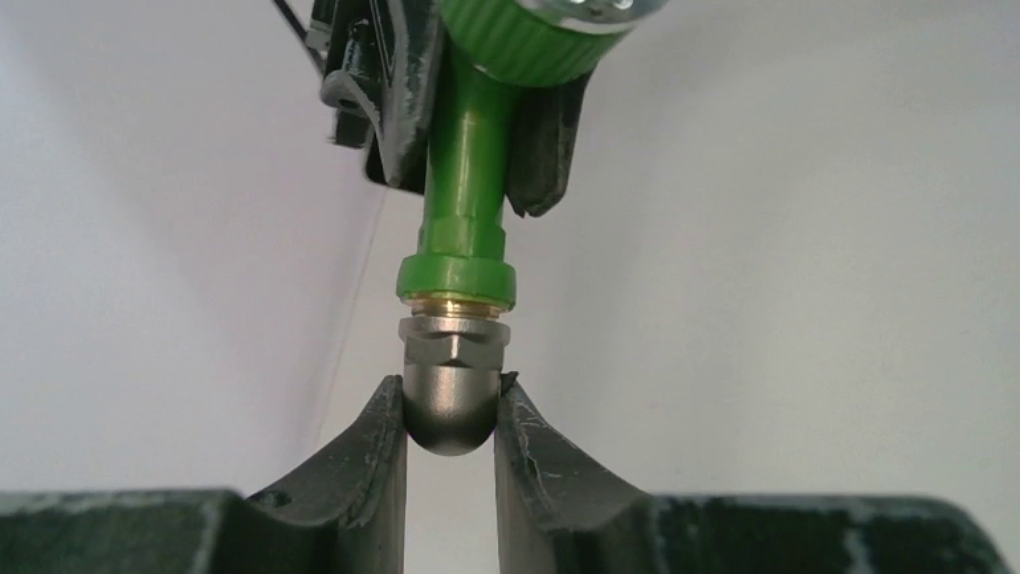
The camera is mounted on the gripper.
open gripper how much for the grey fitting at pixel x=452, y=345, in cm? 2.2 cm
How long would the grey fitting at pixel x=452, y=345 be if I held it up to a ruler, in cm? 3.1 cm
